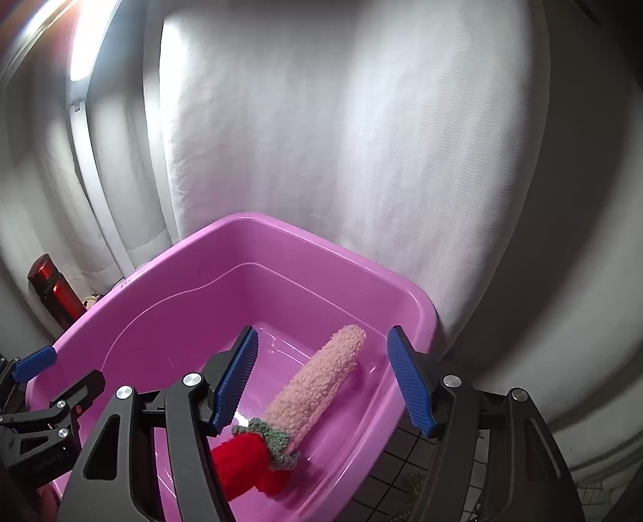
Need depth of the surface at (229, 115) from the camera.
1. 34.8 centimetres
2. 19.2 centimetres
2.

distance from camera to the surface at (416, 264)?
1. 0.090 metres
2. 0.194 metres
2.

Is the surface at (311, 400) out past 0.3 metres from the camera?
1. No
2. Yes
1.

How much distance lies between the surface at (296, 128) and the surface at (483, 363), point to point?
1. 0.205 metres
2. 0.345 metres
2.

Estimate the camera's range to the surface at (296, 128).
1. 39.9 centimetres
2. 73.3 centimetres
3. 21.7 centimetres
3.

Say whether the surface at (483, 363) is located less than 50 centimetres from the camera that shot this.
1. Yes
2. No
1.

